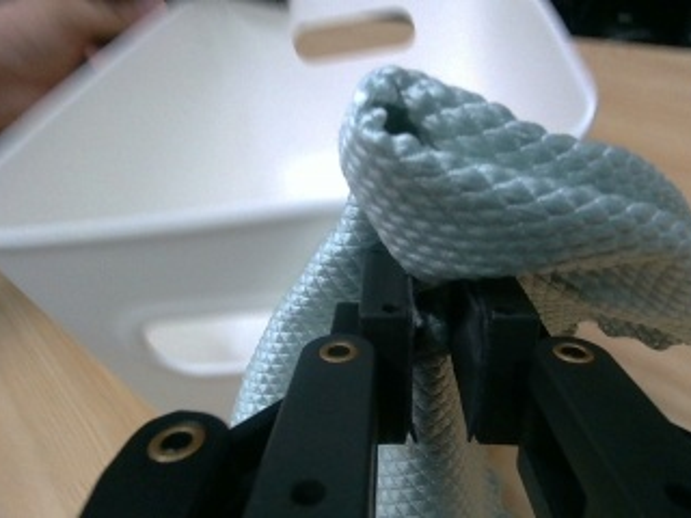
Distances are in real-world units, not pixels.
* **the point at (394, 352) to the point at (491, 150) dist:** 3.9 cm
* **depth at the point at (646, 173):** 8.0 cm
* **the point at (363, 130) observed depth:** 7.8 cm
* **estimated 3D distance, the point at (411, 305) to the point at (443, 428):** 3.1 cm
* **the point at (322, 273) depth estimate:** 9.9 cm
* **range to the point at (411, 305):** 8.0 cm
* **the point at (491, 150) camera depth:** 8.0 cm
